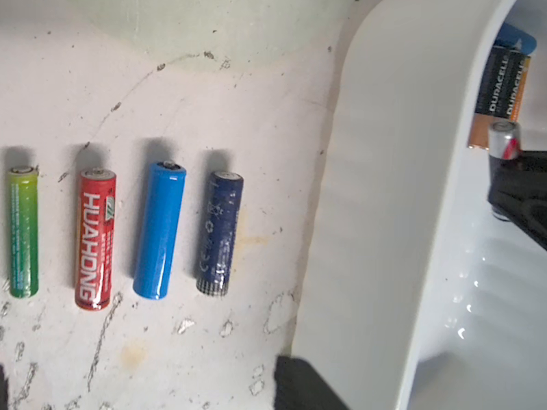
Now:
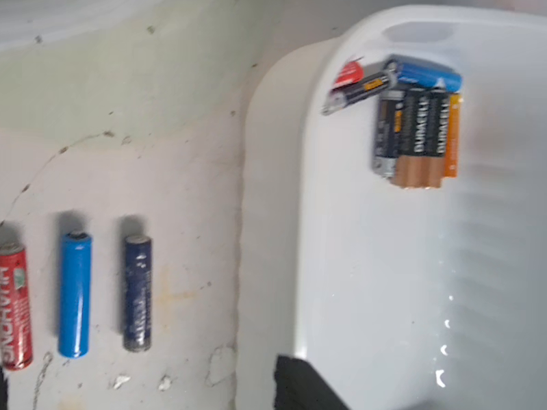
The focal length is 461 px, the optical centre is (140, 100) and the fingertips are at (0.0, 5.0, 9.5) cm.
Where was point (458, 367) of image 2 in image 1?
[479, 323]
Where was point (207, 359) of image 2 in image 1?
[268, 306]
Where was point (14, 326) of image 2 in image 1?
[98, 261]
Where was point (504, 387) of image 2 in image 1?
[526, 346]
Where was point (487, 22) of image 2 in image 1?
out of view
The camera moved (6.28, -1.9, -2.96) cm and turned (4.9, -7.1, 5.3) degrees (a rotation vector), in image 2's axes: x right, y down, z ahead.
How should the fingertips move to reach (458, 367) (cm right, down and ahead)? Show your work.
In image 1: (479, 323)
Lens distortion: small
Without the rotation = (479, 323) rotated by (-4.9, 7.1, -5.3) degrees = (622, 362)
Parallax in x = 622 − 458 = 164 px
Pixels from centre = 622 − 140 = 482 px
Depth = (focal length × move right − pixels from centre × move ahead) ÷ parallax = (461 × 6.28 − 482 × (-2.96)) ÷ 164 = (2895.08 − (-1426.72)) ÷ 164 = 4321.8 ÷ 164 = 26.4 cm
Right of the camera ≈ 18.3 cm
Down from the camera ≈ 14.3 cm
Offset = (right, down, depth) − fingertips = (18.3, 14.3, 26.4) − (0.0, 5.0, 9.5) = (18.3, 9.3, 16.9) cm
Would closing now pinch that exact spot? no
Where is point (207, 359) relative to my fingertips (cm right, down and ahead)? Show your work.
In image 1: (268, 306)
Lens distortion: small
Without the rotation = (268, 306) rotated by (-4.9, 7.1, -5.3) degrees = (362, 350)
Parallax in x = 362 − 207 = 155 px
Pixels from centre = 362 − 140 = 222 px
Depth = (focal length × move right − pixels from centre × move ahead) ÷ parallax = (461 × 6.28 − 222 × (-2.96)) ÷ 155 = (2895.08 − (-657.12)) ÷ 155 = 3552.2 ÷ 155 = 22.9 cm
Right of the camera ≈ 3.4 cm
Down from the camera ≈ 12.0 cm
Offset = (right, down, depth) − fingertips = (3.4, 12.0, 22.9) − (0.0, 5.0, 9.5) = (3.4, 7.0, 13.4) cm
Would closing now pinch that exact spot? no
